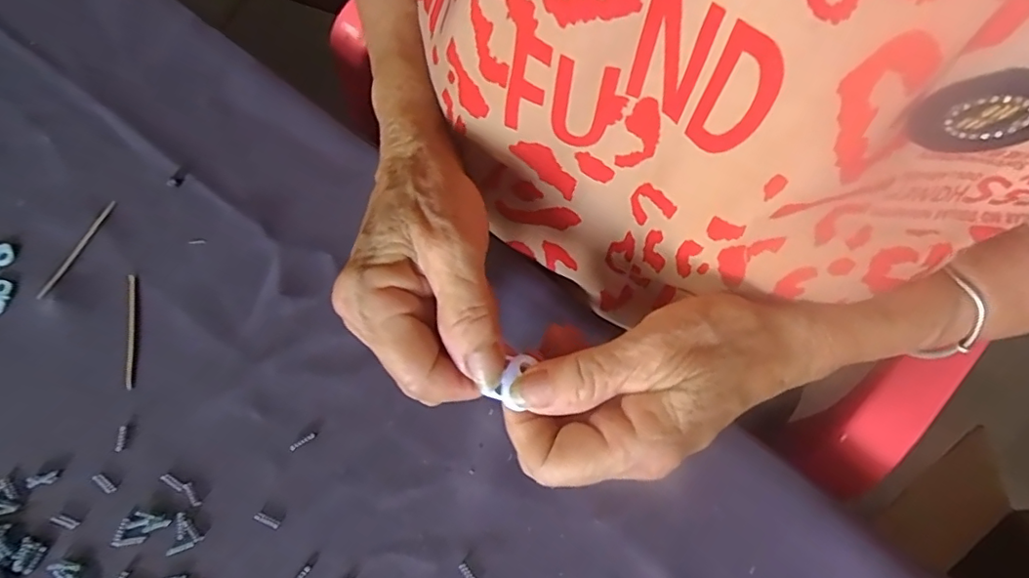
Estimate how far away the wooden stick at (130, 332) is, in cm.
28.2
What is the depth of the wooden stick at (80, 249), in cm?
29.4
